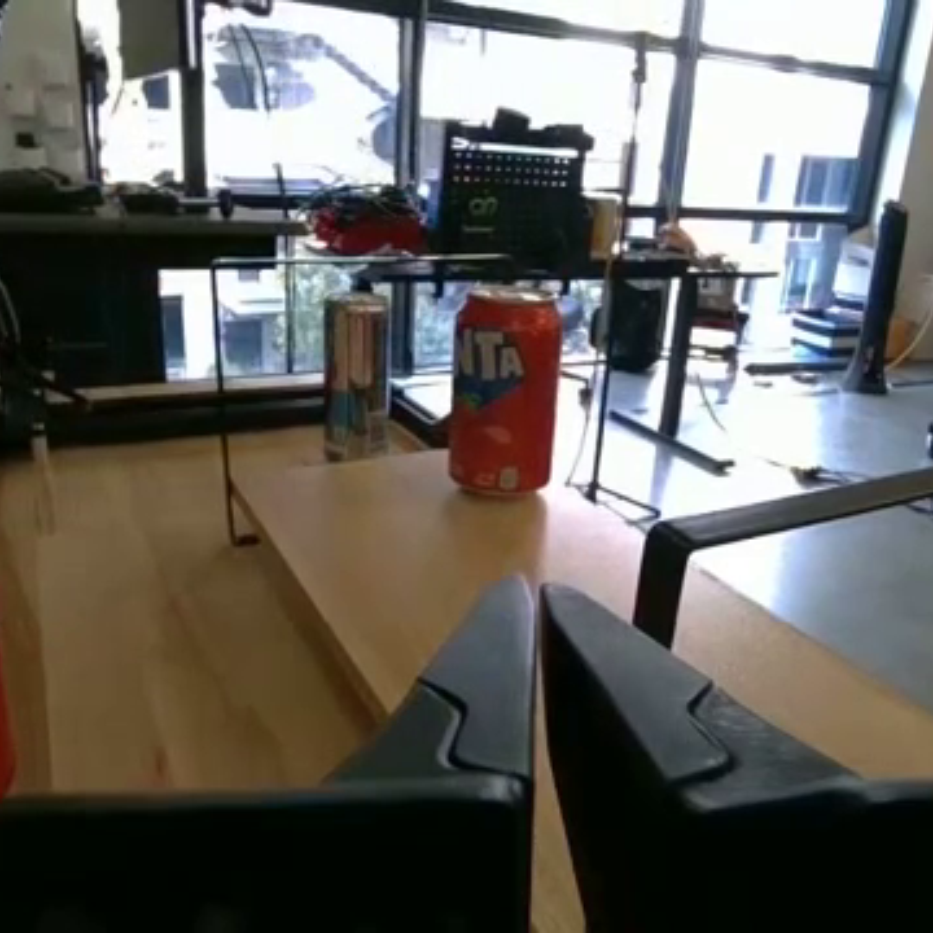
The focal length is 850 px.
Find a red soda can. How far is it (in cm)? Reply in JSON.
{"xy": [506, 333], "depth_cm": 48.3}
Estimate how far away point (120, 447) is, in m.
0.714
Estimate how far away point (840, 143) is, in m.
4.970
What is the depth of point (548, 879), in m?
0.264
